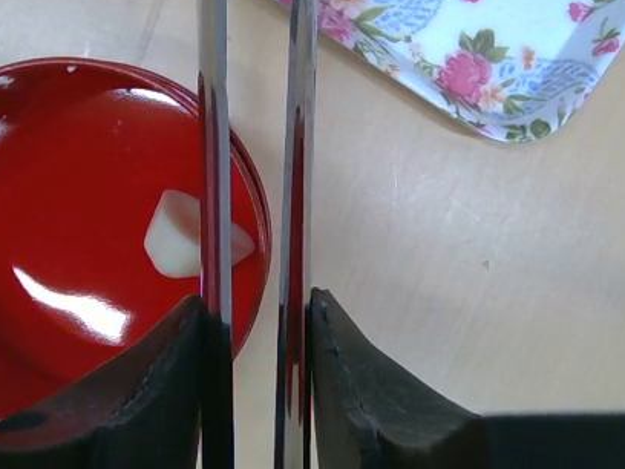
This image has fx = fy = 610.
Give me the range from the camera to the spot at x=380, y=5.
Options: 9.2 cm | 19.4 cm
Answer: 19.4 cm
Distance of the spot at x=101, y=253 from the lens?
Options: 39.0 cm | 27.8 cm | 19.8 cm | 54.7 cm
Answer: 19.8 cm
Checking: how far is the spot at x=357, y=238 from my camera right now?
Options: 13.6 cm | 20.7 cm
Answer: 20.7 cm
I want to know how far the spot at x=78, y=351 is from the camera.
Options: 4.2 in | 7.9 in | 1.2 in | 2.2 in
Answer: 7.9 in
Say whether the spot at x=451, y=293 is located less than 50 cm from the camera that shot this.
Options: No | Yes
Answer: Yes
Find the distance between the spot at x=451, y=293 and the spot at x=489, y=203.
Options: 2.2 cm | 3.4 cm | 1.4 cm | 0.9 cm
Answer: 3.4 cm
